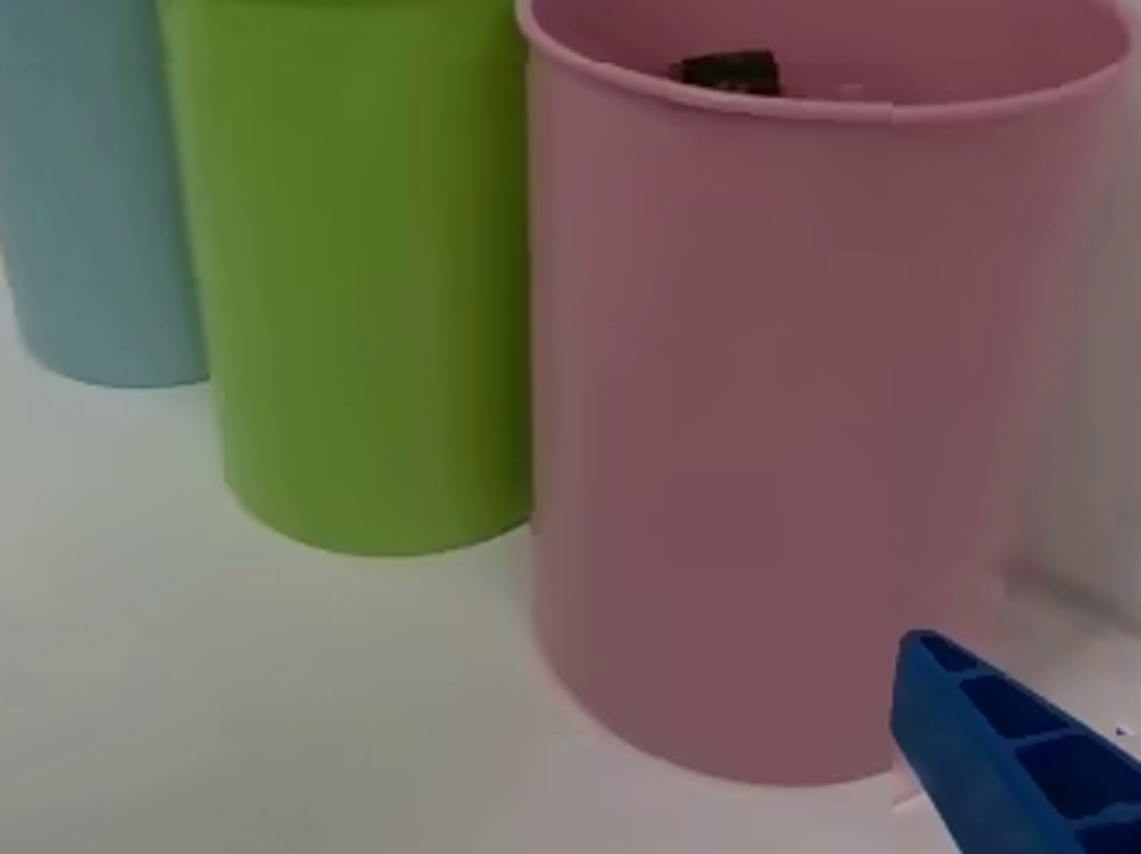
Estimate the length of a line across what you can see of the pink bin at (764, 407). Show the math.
True size ≈ 13.8 cm
Opposite edges: (537, 358), (1044, 358)
Apparent size = 1044 - 537 = 507 px
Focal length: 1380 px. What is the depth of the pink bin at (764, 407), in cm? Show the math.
Depth = focal length · true size / apparent size = 1380 · 13.8 / 507 = 37.6 cm
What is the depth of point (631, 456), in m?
0.39
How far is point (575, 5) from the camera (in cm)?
42.6
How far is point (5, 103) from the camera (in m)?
0.58
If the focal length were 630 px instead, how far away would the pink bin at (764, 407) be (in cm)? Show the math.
Depth = focal length · true size / apparent size = 630 · 13.8 / 507 = 17.1 cm
